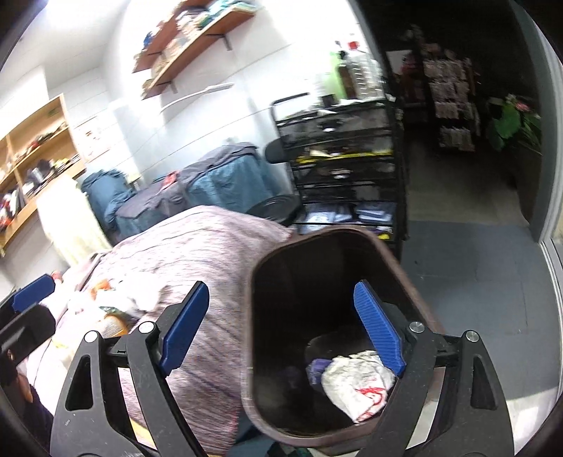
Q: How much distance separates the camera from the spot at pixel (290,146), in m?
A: 0.652 m
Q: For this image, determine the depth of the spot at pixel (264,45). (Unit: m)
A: 0.857 m
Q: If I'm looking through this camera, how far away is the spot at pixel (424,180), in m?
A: 1.632 m
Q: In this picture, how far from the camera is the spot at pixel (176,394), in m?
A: 0.142 m
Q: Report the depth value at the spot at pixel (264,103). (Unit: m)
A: 1.100 m
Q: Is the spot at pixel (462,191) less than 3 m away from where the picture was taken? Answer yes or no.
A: yes
